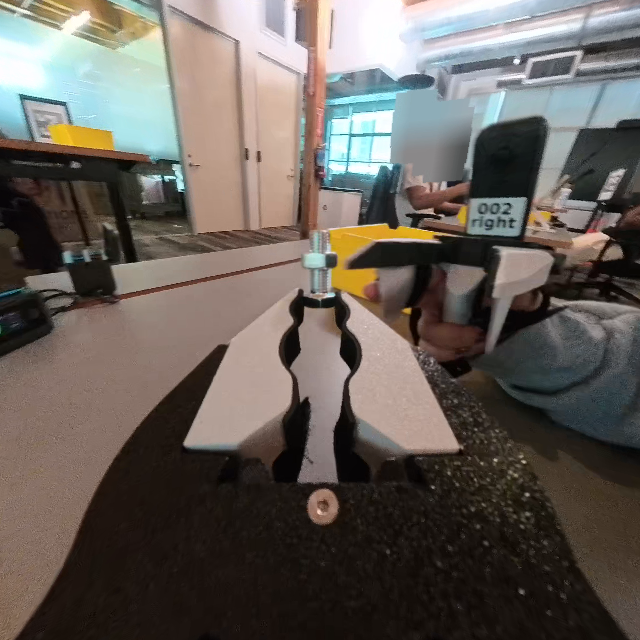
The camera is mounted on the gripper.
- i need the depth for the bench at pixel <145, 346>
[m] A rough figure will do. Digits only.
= 0.3
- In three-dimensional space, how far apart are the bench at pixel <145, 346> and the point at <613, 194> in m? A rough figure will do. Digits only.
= 4.3
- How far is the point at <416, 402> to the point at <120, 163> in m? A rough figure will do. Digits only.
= 1.9
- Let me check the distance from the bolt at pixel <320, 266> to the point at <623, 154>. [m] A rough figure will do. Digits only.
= 6.0
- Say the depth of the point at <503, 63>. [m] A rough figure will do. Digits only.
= 4.8
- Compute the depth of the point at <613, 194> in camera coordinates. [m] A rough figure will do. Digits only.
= 2.8
